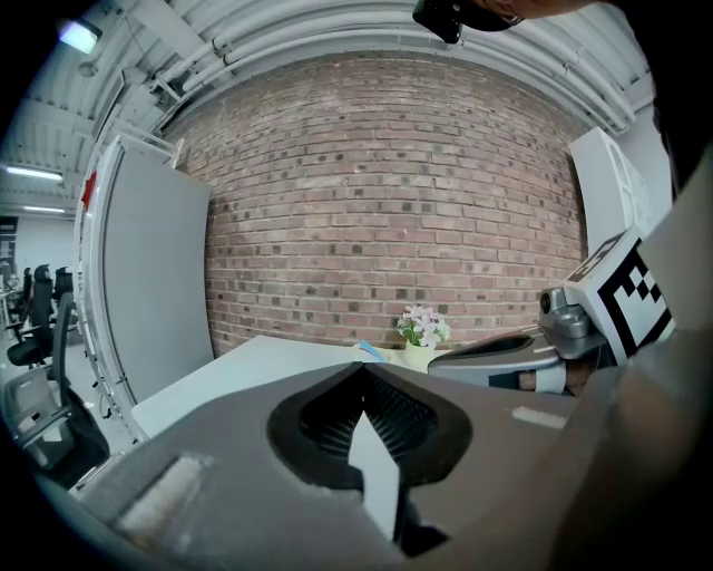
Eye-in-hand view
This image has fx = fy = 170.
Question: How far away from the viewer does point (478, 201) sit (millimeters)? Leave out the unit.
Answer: 579

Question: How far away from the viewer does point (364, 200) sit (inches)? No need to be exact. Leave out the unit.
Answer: 25

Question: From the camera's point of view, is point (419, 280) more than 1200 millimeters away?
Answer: No.

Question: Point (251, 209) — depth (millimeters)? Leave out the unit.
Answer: 674

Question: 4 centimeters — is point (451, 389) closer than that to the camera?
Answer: No.

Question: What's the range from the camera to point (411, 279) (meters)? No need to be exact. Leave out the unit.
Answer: 0.64

